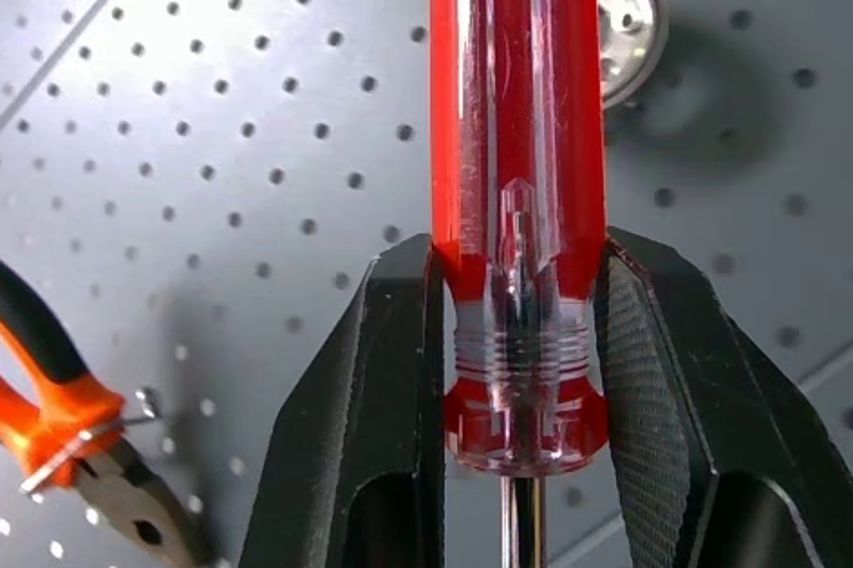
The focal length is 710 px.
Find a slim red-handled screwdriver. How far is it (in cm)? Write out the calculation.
Location: (519, 102)
Endpoints: (433, 217), (603, 212)
Apparent size = √((603 − 433)² + (217 − 212)²) = 170 px
Actual size ≈ 2.3 cm
Distance from the camera = focal length × actual size / apparent size = 710 × 2.3 / 170 = 9.6 cm
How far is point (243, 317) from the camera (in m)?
0.255
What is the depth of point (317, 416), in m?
0.067
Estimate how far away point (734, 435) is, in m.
0.062
